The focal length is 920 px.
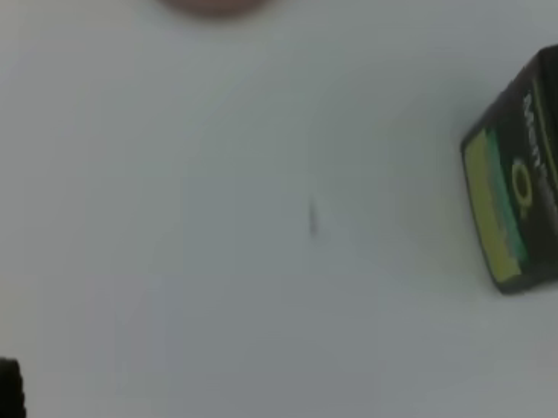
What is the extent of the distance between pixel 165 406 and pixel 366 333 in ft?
0.250

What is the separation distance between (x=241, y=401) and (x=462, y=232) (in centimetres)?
10.3

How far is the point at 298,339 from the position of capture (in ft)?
1.111

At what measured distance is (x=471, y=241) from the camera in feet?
1.150

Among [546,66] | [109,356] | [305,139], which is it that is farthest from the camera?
[305,139]

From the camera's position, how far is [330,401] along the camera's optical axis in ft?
1.097

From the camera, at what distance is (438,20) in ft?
1.217

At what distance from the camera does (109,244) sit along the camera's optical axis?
34.2cm

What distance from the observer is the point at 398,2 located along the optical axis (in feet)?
1.220

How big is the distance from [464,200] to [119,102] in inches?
5.42

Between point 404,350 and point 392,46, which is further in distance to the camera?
point 392,46

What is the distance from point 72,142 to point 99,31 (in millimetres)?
47

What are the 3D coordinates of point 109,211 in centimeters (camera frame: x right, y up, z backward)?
(-6.3, -0.1, -34.5)

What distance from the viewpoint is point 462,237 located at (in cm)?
35.1

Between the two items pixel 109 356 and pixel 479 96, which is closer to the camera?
pixel 109 356

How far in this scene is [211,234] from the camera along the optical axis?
34.5cm

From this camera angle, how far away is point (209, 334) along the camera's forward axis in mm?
337

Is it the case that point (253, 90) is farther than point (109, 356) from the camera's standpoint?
Yes

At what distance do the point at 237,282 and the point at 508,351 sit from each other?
0.102 meters

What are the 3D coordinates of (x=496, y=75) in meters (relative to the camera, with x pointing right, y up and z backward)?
(0.087, 0.053, -0.367)

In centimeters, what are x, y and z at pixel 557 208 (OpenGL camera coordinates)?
(8.0, 0.0, -26.6)

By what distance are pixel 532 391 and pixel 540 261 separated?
7.2cm

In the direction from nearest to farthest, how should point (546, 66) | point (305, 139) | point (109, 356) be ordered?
point (546, 66) < point (109, 356) < point (305, 139)
